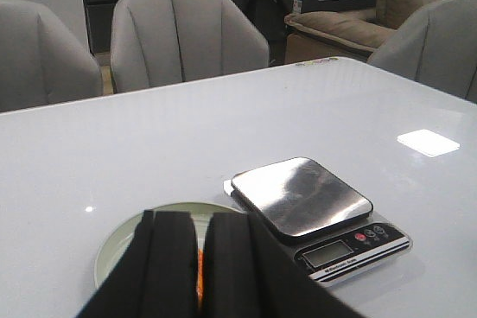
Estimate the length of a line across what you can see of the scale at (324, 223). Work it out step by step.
Physical size ≈ 19.3 cm
Edges: (262, 167), (371, 268)
Size in the image = √((371 - 262)² + (268 - 167)²) = 149 px
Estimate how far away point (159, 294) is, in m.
0.081
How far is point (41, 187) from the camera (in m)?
0.618
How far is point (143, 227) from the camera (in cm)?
10.5
